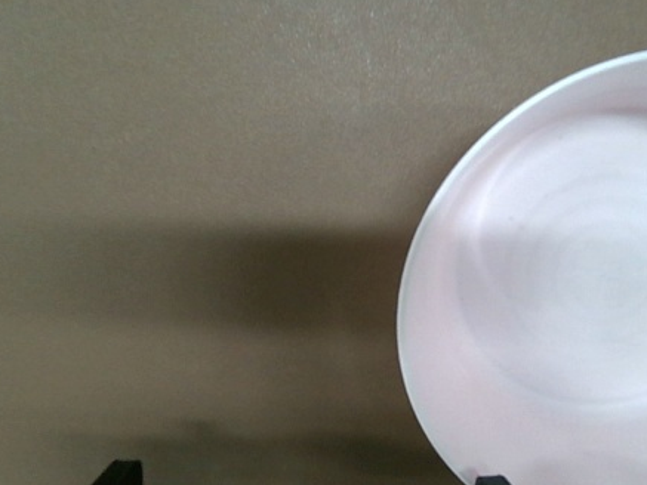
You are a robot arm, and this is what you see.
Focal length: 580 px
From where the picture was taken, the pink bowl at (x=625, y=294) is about 7 inches away.
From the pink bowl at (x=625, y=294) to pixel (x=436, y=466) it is 3 inches.
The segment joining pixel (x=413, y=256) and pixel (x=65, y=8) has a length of 5 inches.
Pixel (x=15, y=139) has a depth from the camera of 7 inches.
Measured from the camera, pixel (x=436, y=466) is 7 inches away.
